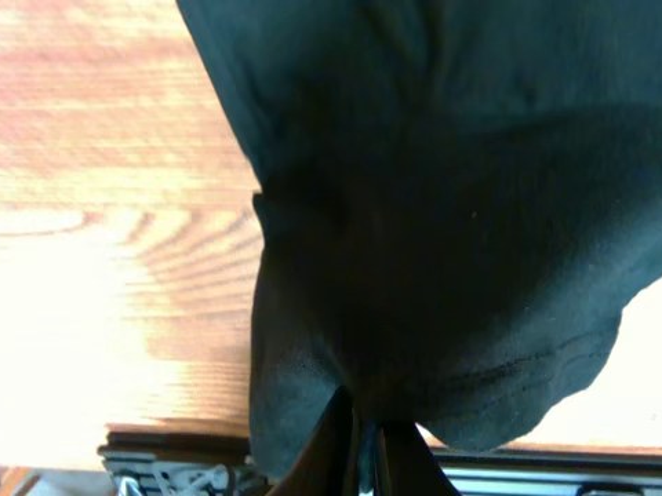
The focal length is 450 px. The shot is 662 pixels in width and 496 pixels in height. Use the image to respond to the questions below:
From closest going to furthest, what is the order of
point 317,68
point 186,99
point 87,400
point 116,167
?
point 317,68 < point 186,99 < point 116,167 < point 87,400

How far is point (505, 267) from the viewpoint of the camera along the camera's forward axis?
0.662 feet

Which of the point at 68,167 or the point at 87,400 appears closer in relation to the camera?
the point at 68,167

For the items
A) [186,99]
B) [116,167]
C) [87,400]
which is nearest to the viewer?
[186,99]

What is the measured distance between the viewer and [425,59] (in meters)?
0.20

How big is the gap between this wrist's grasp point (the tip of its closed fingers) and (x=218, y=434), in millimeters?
319

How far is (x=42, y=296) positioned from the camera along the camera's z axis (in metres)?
0.33

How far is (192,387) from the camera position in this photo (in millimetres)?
350

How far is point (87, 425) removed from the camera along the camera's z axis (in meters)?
0.40

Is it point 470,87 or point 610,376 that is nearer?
point 470,87

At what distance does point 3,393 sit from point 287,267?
31.3 centimetres

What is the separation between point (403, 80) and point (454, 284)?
0.326ft

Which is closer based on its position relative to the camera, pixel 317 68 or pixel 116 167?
pixel 317 68

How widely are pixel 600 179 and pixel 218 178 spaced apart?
7.71 inches

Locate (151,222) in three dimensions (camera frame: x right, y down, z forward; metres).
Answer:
(-0.107, -0.015, 0.279)

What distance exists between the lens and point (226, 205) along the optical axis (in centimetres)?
26.4

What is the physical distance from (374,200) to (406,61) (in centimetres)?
6.6

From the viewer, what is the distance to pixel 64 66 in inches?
9.41

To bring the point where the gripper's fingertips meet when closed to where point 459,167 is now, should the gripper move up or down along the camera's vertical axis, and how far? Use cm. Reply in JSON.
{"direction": "up", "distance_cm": 7.3}

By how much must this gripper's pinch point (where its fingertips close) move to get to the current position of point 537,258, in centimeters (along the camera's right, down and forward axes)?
(8.8, -2.9, 10.4)

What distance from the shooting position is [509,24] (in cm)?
18.8

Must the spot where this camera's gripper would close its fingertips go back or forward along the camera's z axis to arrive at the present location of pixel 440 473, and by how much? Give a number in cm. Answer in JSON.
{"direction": "back", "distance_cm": 3.6}

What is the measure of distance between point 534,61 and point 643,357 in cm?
20.3

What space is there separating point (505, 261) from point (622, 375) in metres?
0.15

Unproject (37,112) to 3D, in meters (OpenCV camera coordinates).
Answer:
(-0.157, -0.073, 0.255)

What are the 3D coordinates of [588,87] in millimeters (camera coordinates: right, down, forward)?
(118, -74, 194)

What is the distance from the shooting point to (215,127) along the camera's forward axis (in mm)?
241
